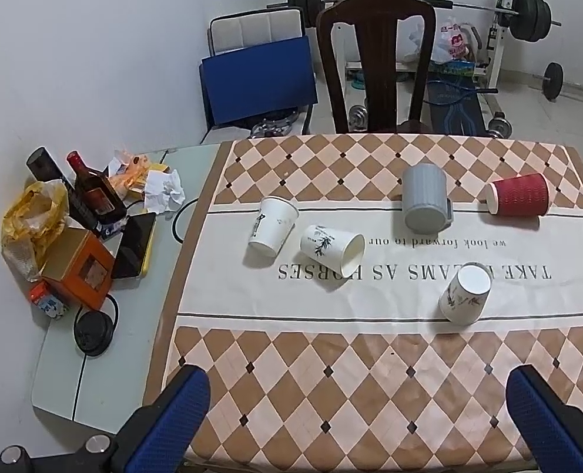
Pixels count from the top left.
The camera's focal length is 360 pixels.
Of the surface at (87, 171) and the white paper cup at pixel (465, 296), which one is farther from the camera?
The surface at (87, 171).
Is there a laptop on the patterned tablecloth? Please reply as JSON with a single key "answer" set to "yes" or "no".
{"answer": "no"}
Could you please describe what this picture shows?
A robot's or gripper's camera looks down at a table with a diamond-patterned cloth holding several cups, with assorted items on a pale surface to the left and a wooden chair and weights behind.
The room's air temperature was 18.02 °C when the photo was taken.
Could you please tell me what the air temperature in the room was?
The air temperature in the room was 18.02 °C.
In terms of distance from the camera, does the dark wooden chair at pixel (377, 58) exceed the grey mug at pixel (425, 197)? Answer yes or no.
Yes.
